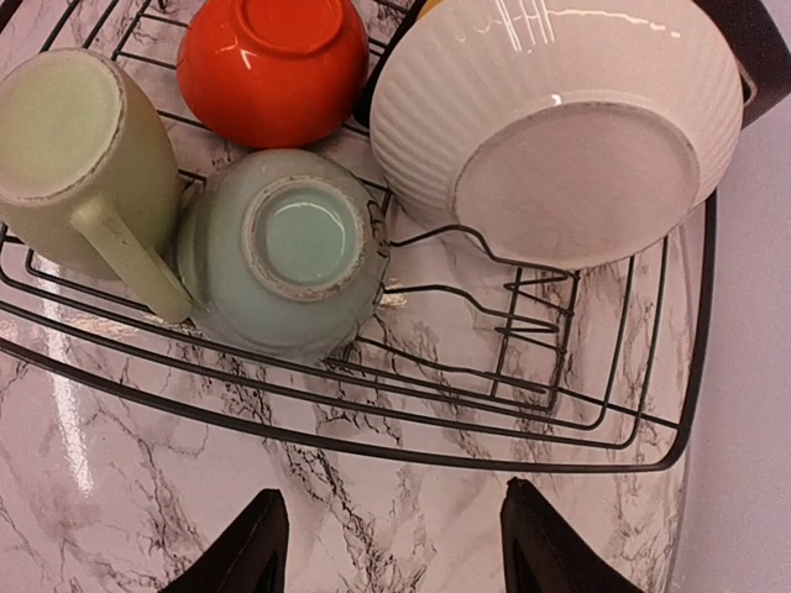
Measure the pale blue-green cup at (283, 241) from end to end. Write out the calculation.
Actual size ≈ 9.6 cm
Edge pixels: (261, 353), (302, 150)
Size in pixels = sqrt((302 - 261)^2 + (353 - 150)^2) = 207 px
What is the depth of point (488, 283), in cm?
29.1
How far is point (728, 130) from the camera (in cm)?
14.3
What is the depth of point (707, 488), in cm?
37.6
